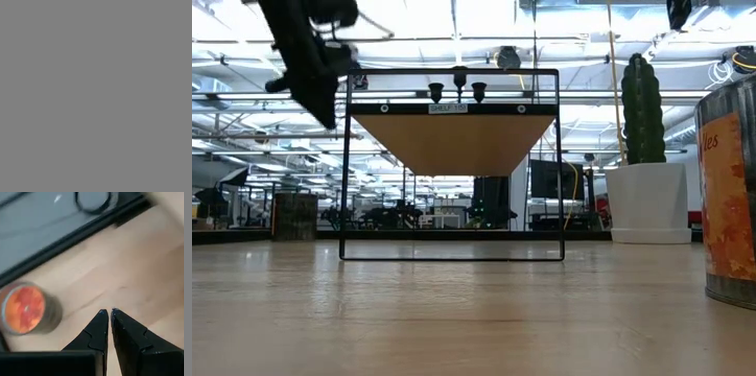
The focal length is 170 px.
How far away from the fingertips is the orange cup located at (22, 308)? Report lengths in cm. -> Distance from the claw tips to the orange cup located at (22, 308) is estimated at 15.7 cm.
